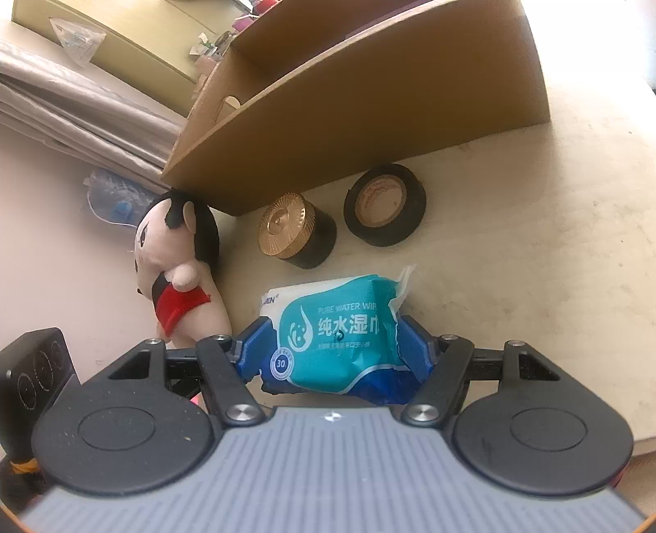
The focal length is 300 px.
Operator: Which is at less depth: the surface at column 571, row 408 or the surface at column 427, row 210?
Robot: surface at column 571, row 408
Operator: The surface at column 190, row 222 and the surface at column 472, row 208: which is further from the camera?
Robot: surface at column 190, row 222
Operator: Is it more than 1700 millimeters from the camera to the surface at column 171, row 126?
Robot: no
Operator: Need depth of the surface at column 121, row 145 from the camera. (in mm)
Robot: 960
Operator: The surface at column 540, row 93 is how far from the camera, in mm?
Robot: 151
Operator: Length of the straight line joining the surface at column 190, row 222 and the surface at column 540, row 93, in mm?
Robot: 359
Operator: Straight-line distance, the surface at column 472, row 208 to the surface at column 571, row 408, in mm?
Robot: 175
